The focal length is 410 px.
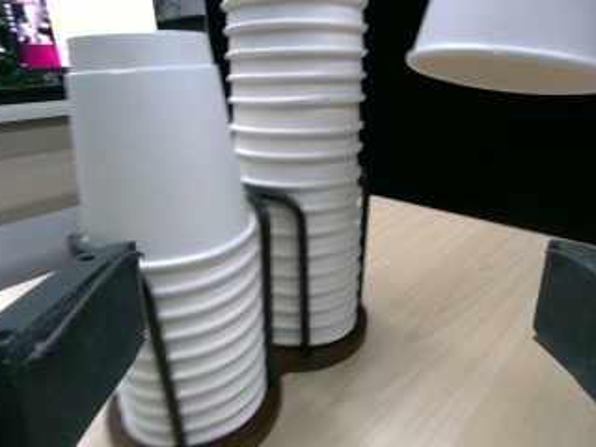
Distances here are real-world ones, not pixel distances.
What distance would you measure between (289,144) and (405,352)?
17.3cm

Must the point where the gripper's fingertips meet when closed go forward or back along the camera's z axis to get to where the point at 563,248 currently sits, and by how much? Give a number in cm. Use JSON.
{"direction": "back", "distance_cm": 3.2}

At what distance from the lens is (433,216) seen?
0.534 metres

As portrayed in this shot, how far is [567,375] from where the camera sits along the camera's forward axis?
26.5 cm

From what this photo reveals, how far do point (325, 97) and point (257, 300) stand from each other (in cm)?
12.0

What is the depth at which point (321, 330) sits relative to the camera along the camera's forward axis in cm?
28.1

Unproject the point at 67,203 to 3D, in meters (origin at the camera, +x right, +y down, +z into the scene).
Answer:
(-0.853, -0.073, 1.515)

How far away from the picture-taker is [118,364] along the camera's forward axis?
3.19 inches

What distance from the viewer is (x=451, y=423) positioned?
235 millimetres

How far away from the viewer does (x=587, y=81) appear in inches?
6.42

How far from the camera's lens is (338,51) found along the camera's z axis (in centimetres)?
22.1

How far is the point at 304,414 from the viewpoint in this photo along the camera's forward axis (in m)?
0.247

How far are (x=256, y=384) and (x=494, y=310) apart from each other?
0.716 feet

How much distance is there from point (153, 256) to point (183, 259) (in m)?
0.012

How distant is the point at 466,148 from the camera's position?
3.157ft

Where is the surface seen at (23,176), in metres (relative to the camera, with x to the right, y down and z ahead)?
(-0.933, -0.162, 1.387)

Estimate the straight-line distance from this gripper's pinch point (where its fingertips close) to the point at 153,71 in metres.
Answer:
0.104

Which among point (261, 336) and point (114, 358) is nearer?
point (114, 358)

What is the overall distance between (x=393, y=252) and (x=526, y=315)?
0.493 feet

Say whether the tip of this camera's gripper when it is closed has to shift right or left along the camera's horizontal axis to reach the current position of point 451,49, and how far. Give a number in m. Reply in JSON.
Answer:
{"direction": "right", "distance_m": 0.051}

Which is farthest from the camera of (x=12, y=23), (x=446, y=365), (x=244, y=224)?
(x=12, y=23)

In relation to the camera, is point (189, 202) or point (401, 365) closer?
point (189, 202)

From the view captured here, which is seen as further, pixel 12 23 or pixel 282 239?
pixel 12 23

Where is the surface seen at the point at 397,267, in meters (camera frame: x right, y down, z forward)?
(0.102, 0.045, 0.411)

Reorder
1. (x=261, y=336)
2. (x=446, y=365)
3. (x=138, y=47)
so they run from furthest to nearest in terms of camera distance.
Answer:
(x=446, y=365) > (x=261, y=336) > (x=138, y=47)

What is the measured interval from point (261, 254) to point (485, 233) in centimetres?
34.9

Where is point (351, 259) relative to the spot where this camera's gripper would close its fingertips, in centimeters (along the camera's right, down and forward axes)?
(2.5, 1.7, 16.5)
